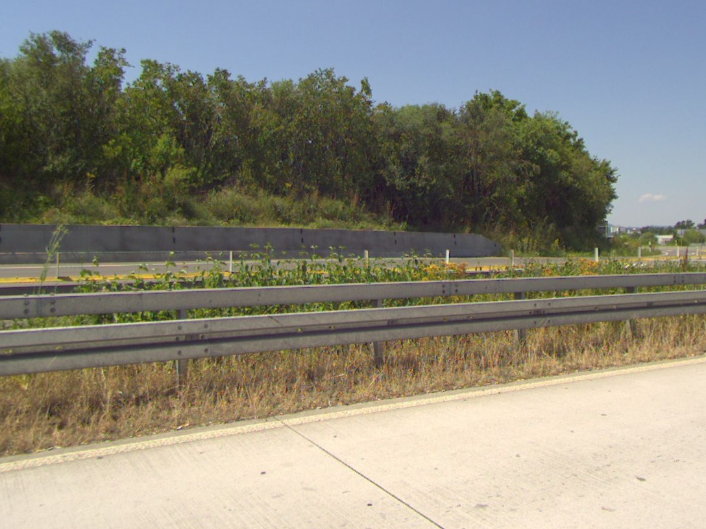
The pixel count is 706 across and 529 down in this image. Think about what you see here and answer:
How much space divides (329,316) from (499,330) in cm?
295

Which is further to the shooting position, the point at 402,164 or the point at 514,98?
the point at 514,98

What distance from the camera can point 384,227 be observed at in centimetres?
2731

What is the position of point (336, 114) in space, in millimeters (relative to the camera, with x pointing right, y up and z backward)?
(-780, 6968, -30431)

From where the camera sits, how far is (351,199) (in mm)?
27124

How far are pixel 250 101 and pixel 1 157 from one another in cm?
1137

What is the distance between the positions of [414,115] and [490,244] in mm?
8086

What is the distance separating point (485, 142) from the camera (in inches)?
1372

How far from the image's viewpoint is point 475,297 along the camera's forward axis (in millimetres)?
8194

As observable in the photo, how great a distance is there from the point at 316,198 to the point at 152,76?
26.5ft

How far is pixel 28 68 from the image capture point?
2278cm

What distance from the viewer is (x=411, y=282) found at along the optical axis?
6.68m

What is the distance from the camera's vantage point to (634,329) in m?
8.49

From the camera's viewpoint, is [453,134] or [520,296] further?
[453,134]

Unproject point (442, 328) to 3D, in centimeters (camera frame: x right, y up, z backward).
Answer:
(92, -62, -657)

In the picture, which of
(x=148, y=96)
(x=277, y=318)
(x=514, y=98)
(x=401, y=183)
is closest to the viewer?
(x=277, y=318)

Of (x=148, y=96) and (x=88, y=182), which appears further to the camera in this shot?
(x=148, y=96)

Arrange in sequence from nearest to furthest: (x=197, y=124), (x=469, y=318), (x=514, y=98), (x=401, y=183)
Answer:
(x=469, y=318), (x=197, y=124), (x=401, y=183), (x=514, y=98)

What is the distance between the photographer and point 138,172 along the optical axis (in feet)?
71.8

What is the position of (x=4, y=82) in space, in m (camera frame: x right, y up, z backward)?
(-10.66, 5.36, -19.14)

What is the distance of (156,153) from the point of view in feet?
72.6

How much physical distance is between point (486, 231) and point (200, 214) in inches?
676

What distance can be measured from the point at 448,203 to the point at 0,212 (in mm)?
22088
